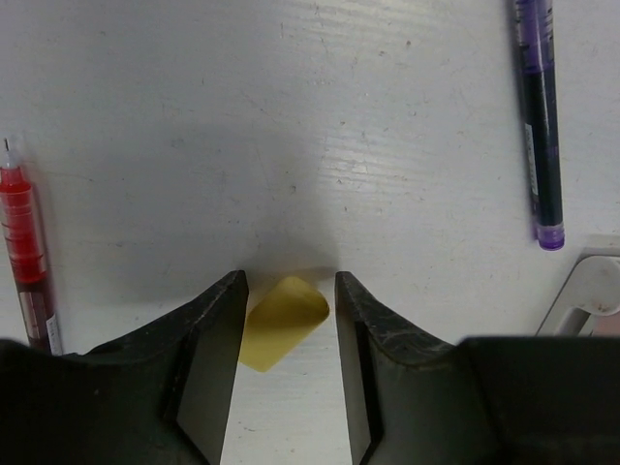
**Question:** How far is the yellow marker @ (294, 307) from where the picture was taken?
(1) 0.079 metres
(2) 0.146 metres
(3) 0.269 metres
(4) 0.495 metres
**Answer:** (2)

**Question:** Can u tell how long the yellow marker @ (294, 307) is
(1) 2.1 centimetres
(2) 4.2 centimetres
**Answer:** (2)

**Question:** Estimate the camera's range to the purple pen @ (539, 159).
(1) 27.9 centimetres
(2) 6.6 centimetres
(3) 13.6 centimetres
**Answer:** (3)

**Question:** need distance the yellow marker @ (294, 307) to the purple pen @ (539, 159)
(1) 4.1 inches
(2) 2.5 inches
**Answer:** (1)

